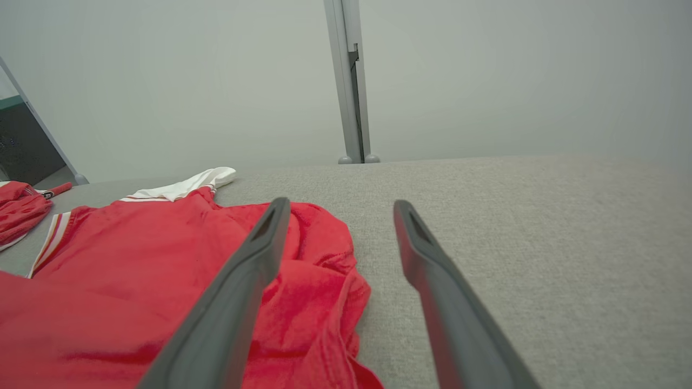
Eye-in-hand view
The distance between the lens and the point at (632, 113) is 51.8 cm.
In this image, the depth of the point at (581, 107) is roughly 53.3 cm.
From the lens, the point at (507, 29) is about 48.9 cm away.
